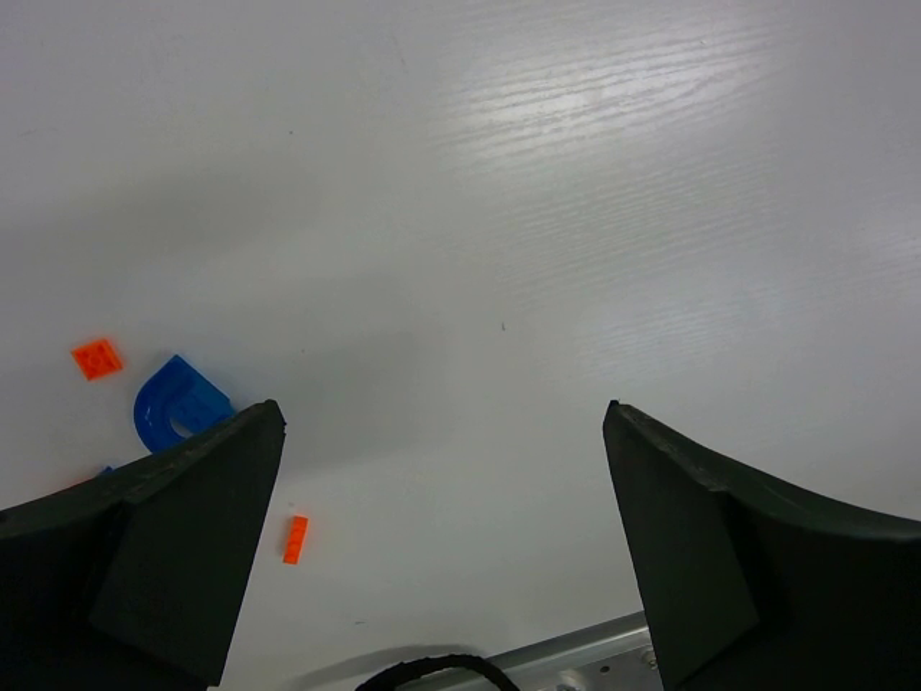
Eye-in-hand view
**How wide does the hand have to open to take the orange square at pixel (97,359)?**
0.018 metres

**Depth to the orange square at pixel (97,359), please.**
0.261 metres

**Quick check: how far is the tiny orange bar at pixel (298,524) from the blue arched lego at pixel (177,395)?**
0.093 metres

